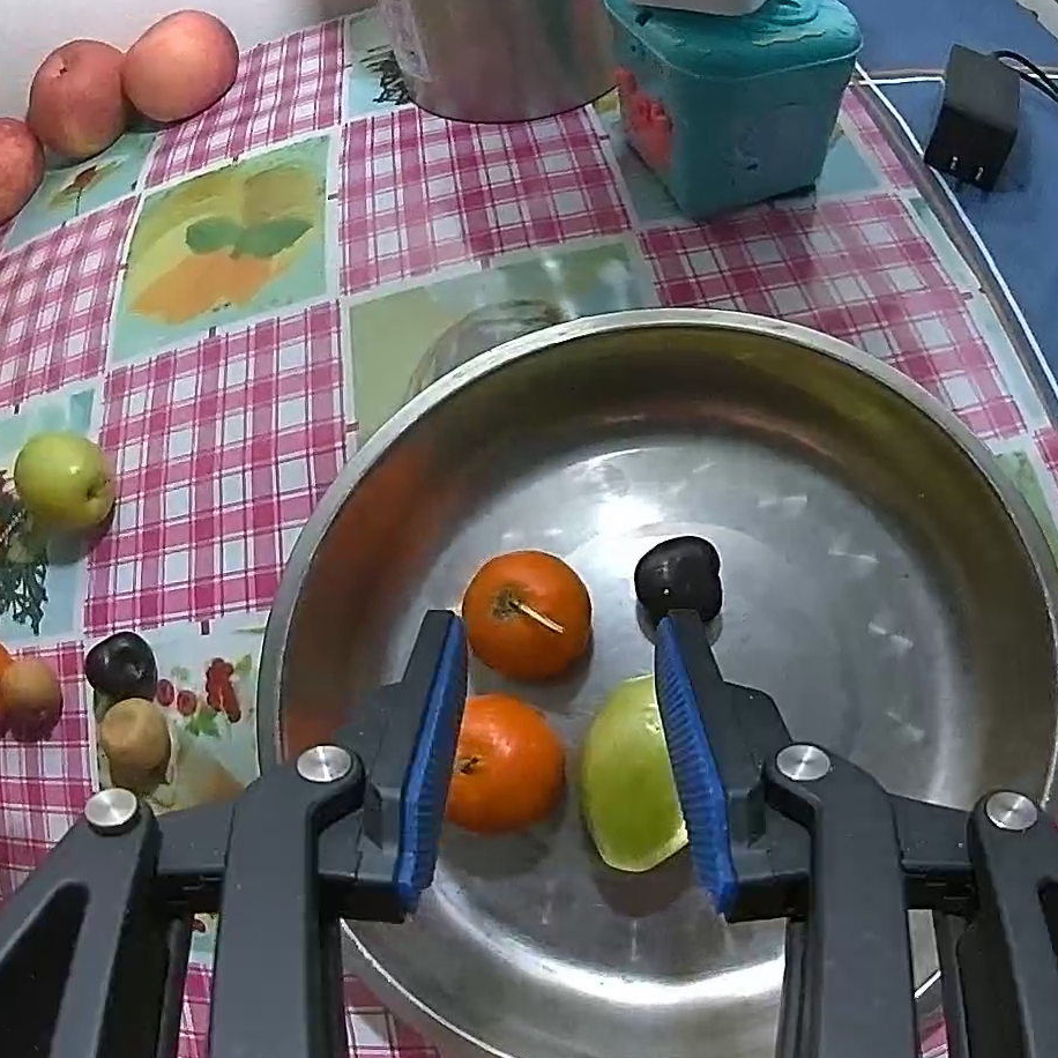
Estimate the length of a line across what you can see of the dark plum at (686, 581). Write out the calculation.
Physical span ≈ 2.4 cm
Endpoints: (636, 589), (719, 577)
Apparent span = √((719 − 636)² + (589 − 577)²) = 84 px
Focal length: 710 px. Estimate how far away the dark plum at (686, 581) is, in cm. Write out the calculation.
Depth = focal length × physical span / apparent span = 710 × 2.4 / 84 = 20.3 cm
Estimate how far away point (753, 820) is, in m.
0.07
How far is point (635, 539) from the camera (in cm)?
21.9
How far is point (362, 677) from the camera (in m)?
0.20
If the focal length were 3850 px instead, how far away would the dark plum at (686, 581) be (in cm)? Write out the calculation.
Depth = focal length × physical span / apparent span = 3850 × 2.4 / 84 = 110.0 cm
